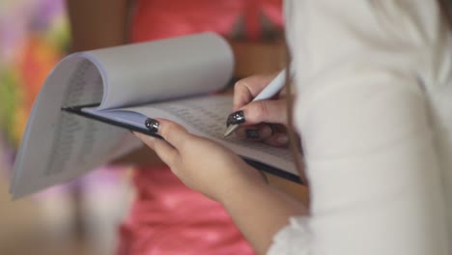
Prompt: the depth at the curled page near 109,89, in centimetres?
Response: 103.3 cm.

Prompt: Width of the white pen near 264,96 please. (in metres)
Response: 0.010 m.

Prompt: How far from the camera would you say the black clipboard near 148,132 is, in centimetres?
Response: 98.6 cm.

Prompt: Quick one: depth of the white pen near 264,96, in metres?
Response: 0.980 m.

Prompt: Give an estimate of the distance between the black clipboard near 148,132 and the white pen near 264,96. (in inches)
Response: 5.1 in.

